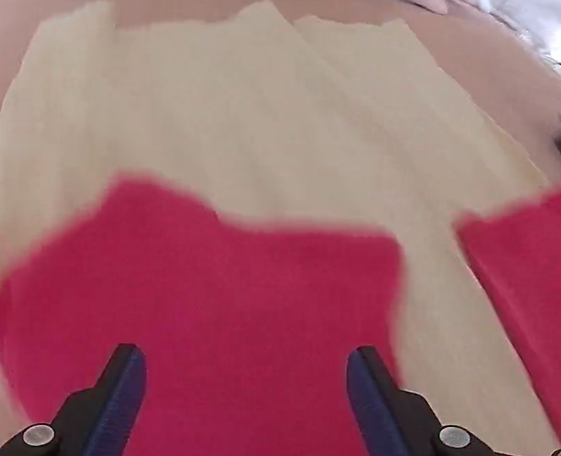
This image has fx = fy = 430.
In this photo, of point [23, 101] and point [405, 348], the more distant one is point [23, 101].
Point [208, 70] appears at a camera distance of three hundred ninety-six millimetres.
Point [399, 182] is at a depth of three hundred thirty-six millimetres.
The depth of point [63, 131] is three hundred nine millimetres.
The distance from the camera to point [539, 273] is three hundred three millimetres.
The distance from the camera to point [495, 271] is two hundred ninety-five millimetres.
